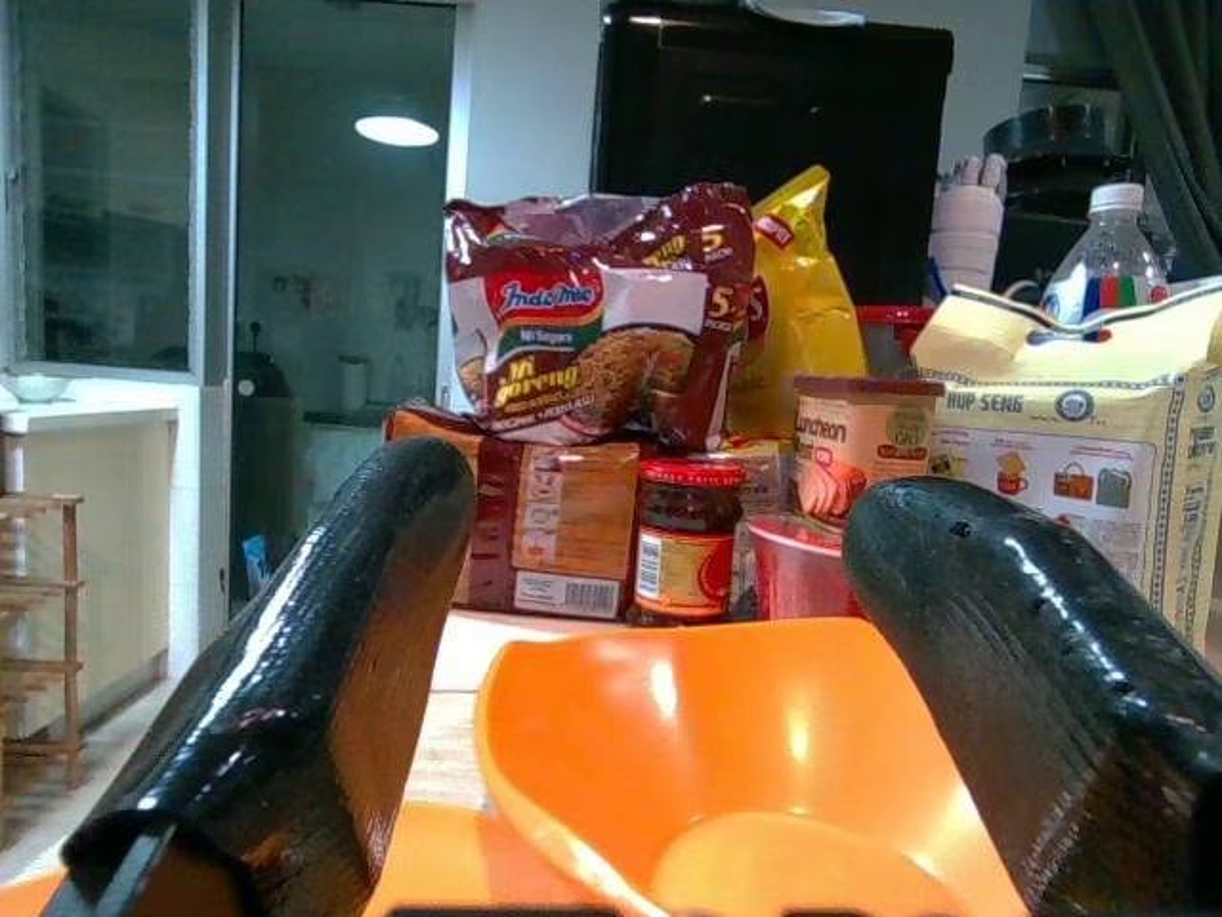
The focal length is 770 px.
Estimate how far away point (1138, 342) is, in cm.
41.6
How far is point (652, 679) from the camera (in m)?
0.283
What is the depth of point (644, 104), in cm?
62.7
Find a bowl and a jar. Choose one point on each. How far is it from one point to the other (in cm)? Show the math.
Bowl: pixel (659, 759), depth ≈ 26.6 cm
Jar: pixel (690, 511), depth ≈ 43.4 cm
Difference in the image plane ≈ 7.7 cm
Depth difference = 43.4 − 26.6 = 16.8 cm
Straight-line distance = √(difference in the image plane² + depth difference²) = √(7.7² + 16.8²) = 18.5 cm
